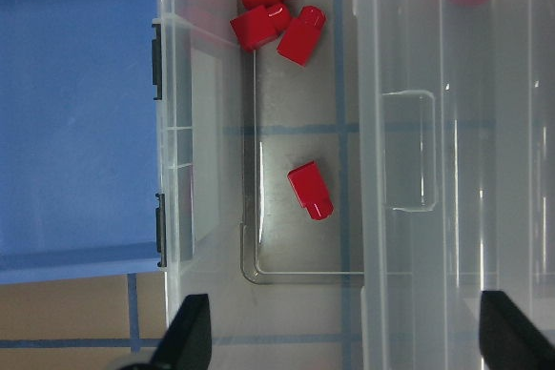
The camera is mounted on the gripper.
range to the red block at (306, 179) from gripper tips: 28.4 cm.
